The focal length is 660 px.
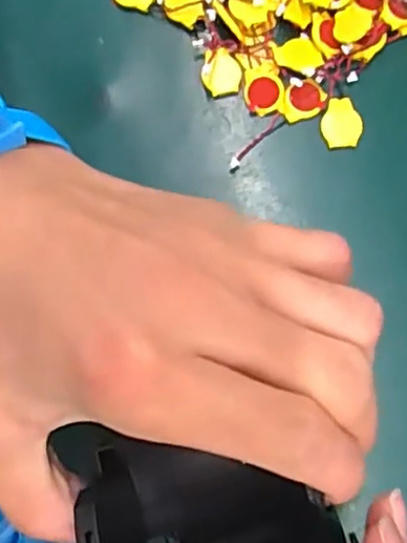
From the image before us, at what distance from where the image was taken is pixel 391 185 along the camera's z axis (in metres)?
0.321

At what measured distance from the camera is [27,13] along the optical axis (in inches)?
13.33

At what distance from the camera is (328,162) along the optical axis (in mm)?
323

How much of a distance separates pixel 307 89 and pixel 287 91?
1.0 centimetres

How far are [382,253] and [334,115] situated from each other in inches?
2.85

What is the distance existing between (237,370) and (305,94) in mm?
202

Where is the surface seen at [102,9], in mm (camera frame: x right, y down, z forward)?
(-52, -136, 338)

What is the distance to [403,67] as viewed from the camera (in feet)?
1.071

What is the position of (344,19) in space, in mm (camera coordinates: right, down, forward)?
(71, -127, 322)

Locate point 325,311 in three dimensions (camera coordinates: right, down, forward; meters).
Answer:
(0.032, 0.010, 0.174)

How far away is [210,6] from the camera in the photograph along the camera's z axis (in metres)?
0.325

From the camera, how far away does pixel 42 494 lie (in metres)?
0.192

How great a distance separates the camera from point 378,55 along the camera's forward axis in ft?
1.067

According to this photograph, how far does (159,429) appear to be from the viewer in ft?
0.516

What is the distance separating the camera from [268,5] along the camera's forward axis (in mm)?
323
